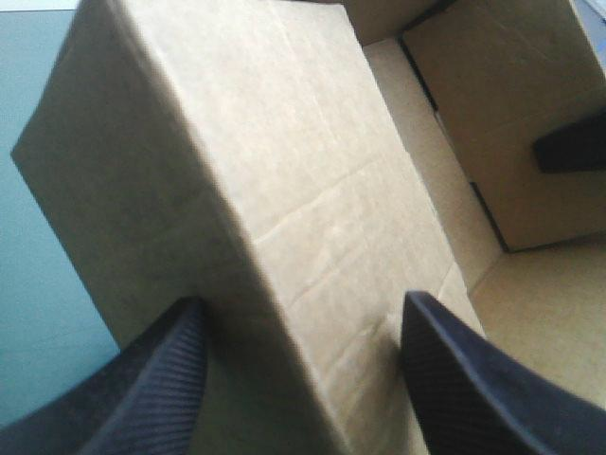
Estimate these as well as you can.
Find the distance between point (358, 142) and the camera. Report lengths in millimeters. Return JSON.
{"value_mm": 157}
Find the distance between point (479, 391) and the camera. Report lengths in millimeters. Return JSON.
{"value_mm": 74}
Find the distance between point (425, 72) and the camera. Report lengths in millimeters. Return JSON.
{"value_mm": 331}
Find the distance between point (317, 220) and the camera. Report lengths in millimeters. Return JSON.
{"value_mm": 121}
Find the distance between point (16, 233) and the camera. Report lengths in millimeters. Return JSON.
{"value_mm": 351}
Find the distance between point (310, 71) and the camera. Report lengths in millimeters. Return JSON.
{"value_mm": 145}
